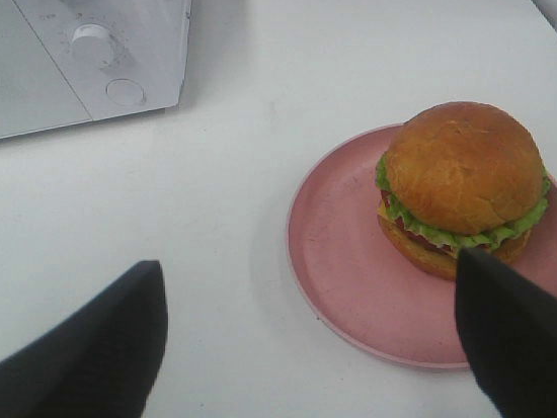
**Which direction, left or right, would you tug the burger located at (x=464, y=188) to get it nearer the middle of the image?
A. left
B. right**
A

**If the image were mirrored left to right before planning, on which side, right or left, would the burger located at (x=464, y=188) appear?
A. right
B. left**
B

